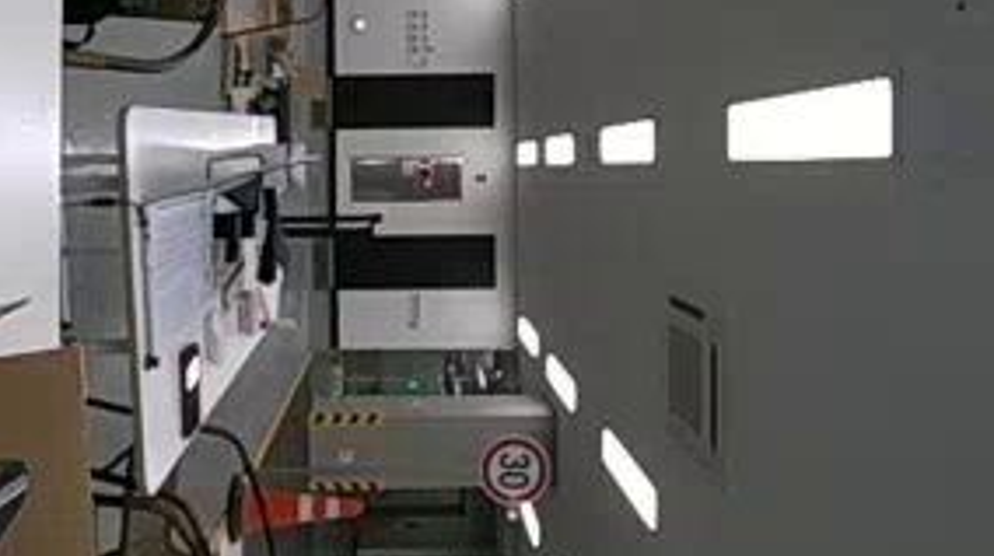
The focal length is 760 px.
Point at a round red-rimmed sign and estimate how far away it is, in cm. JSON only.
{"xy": [516, 473], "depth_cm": 485.1}
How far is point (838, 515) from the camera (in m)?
2.863
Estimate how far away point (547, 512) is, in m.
8.258
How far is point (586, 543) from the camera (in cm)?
657.3
